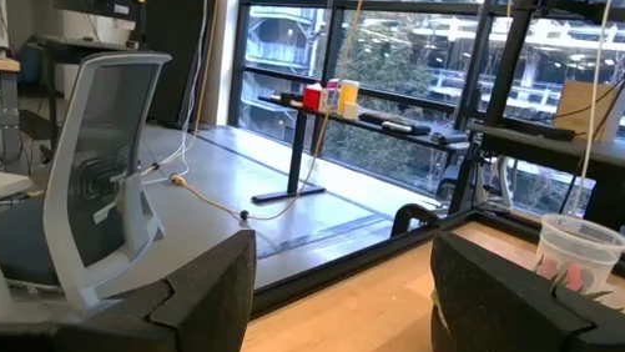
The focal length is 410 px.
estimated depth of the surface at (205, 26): 3707 mm
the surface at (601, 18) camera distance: 1068 mm
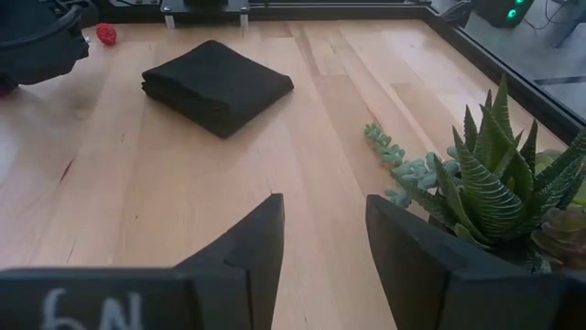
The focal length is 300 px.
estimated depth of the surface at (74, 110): 290 mm
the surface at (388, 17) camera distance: 493 mm
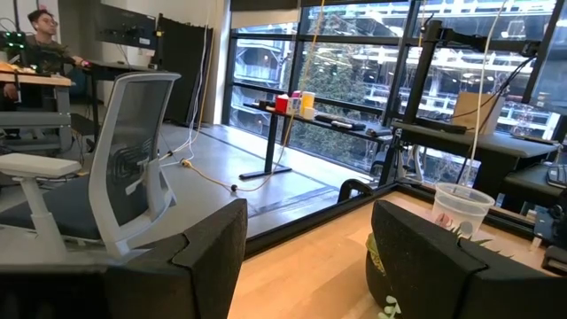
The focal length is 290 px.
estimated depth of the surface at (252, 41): 4015 mm
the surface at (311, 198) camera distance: 2643 mm
